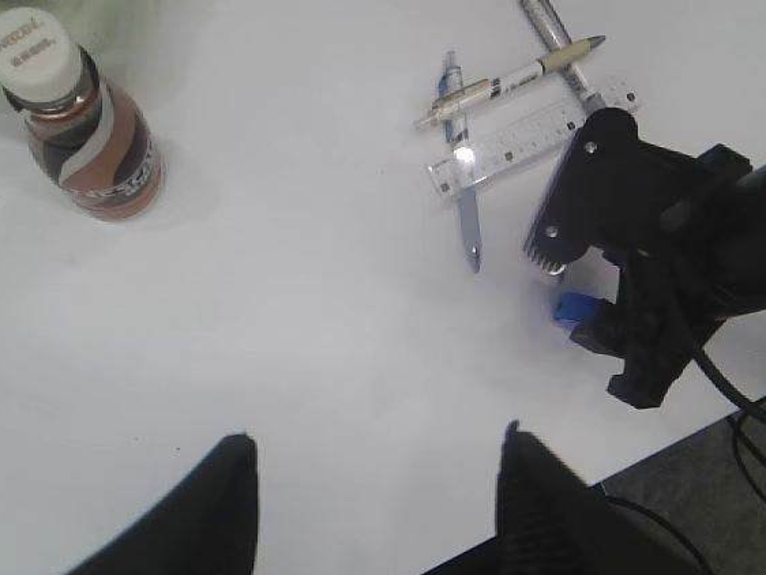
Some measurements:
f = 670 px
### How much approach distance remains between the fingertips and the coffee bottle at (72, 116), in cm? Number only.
18.9

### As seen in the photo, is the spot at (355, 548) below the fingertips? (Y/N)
Y

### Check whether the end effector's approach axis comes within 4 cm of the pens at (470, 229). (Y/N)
N

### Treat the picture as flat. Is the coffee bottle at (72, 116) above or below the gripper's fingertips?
above

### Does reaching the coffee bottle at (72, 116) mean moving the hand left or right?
left

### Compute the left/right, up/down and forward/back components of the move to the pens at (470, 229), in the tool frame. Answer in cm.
right 6.3, down 3.8 and forward 32.4

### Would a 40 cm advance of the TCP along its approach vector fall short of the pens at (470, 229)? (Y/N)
N

